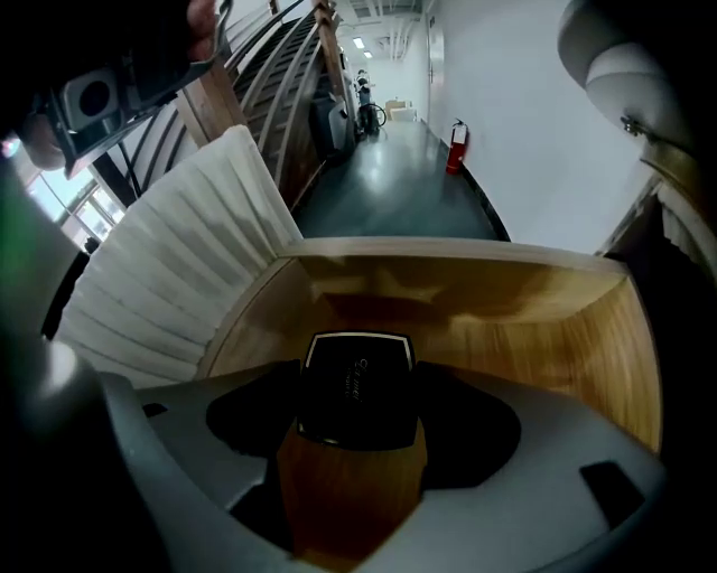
Compute the depth of the spot at [428, 130] in camera coordinates. -> approximately 2210 mm
I want to know how far the spot at [295, 336] is from the spot at [428, 203]. -> approximately 1280 mm
Looking at this photo, what's the depth of the spot at [309, 185]? -> approximately 1262 mm
Is it more than 2000 mm from the camera to the spot at [403, 195]? True or false? -> false
Calculate the distance from the spot at [378, 167] to the spot at [309, 185]. -> approximately 732 mm
Is the spot at [295, 336] located more distant from the camera compared to the spot at [375, 218]? True or false? -> false
Camera distance of the spot at [378, 167]? -> approximately 1500 mm
The spot at [428, 203] is how far from the camera? -> approximately 1106 mm
